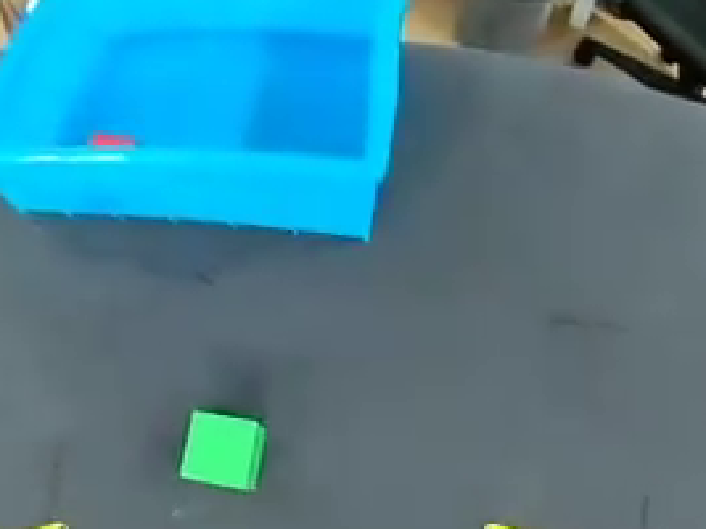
In camera coordinates, the green cube has a depth of twenty-three centimetres.
The breadth of the green cube is about three centimetres.
From the lens, the blue plastic box at 215,80 is about thirty-three centimetres away.
